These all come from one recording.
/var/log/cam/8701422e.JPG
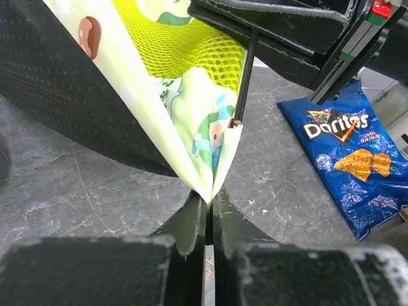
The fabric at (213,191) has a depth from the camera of 117 mm.
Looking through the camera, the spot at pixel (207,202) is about 111 mm away.
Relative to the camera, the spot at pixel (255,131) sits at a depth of 521 mm.
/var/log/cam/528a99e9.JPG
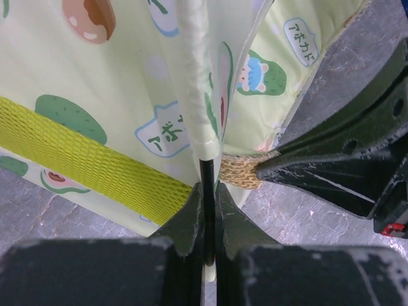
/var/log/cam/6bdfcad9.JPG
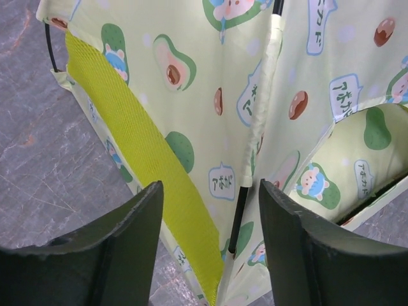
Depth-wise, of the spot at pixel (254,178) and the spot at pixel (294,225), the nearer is the spot at pixel (294,225).
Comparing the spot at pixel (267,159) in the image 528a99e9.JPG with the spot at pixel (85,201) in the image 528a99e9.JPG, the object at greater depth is the spot at pixel (85,201) in the image 528a99e9.JPG.
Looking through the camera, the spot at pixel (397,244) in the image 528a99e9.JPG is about 319 mm away.
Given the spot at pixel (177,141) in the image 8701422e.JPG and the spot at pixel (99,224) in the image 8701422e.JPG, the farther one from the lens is the spot at pixel (99,224) in the image 8701422e.JPG.
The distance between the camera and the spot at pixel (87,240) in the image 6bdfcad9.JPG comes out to 74 mm.
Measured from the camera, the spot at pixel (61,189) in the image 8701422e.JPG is 320 mm away.
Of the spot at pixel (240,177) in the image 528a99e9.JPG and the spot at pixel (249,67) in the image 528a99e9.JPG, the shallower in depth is the spot at pixel (240,177) in the image 528a99e9.JPG.
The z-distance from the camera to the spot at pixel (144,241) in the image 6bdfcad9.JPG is 106 mm.
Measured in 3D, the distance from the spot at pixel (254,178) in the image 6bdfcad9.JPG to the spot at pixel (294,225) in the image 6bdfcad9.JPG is 55 mm.
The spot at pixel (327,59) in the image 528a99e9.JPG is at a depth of 298 mm.
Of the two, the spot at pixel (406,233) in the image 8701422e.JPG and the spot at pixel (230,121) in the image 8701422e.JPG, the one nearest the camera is the spot at pixel (230,121) in the image 8701422e.JPG.
